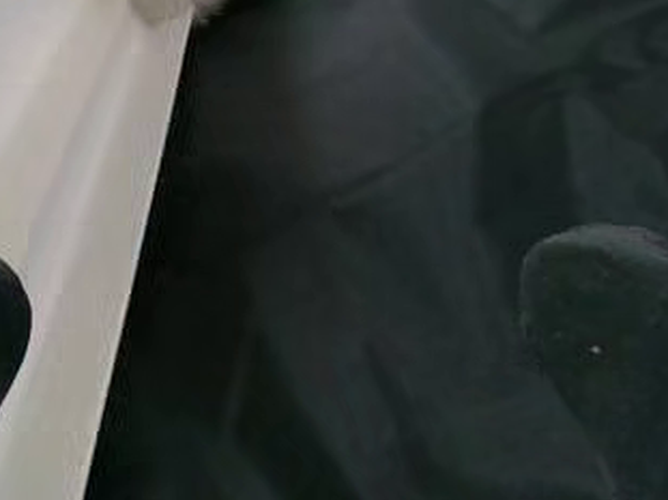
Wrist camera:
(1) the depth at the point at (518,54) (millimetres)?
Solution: 369
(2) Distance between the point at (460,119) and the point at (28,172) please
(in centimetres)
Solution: 16.9
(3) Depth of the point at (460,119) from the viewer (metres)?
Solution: 0.349
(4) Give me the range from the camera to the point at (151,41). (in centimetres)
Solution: 43.9
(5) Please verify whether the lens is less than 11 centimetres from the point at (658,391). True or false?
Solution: true
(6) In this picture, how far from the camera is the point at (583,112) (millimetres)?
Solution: 310
